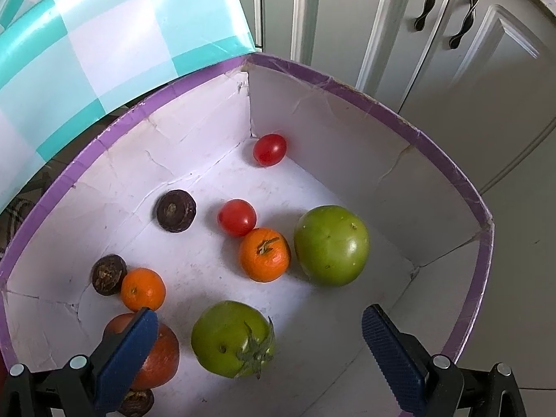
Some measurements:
The small red fruit @ x=269, y=148 is roughly 4 centimetres across.
In camera coordinates, the small red fruit @ x=269, y=148 has a depth of 24 centimetres.
